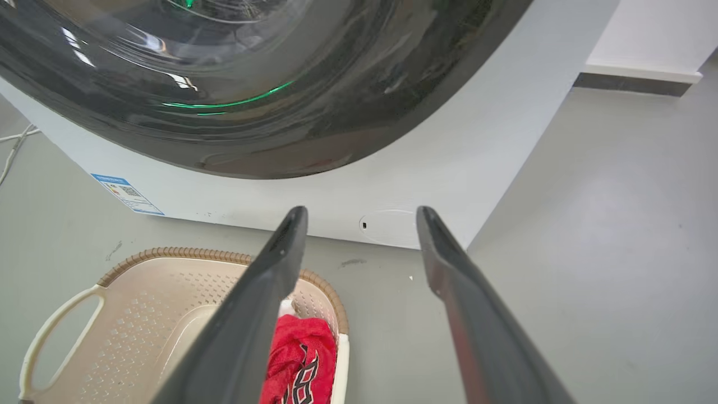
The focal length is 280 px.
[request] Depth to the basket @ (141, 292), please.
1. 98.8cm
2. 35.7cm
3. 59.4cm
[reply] 2
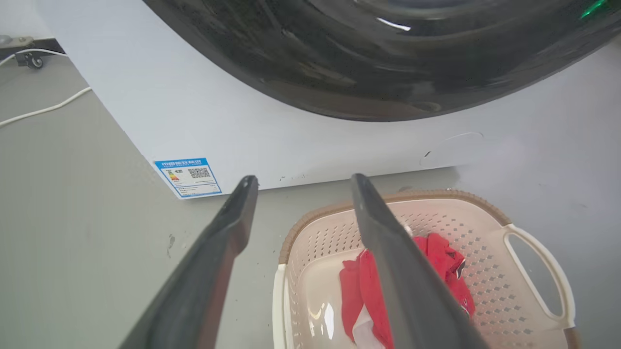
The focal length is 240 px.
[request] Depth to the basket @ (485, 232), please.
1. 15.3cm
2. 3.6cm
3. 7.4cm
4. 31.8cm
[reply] 4
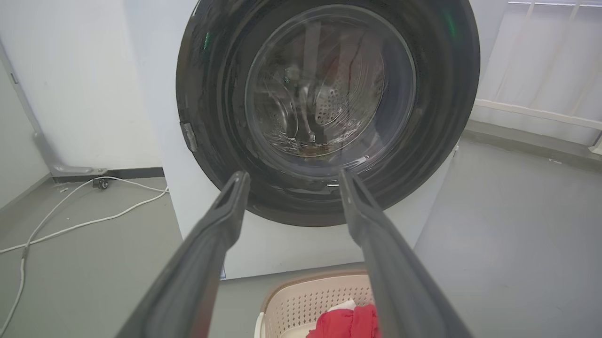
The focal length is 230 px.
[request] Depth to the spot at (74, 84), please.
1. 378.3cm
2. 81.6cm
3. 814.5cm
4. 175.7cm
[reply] 2
